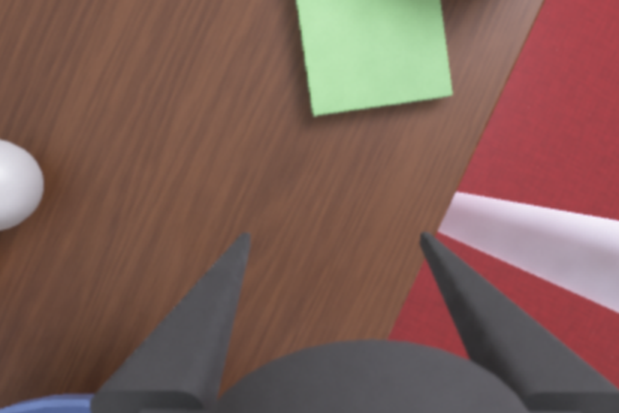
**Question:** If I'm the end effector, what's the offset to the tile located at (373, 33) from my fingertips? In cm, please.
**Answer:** right 2.3 cm; up 6.6 cm; forward 9.3 cm

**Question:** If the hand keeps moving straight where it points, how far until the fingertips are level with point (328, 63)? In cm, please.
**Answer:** about 8.7 cm

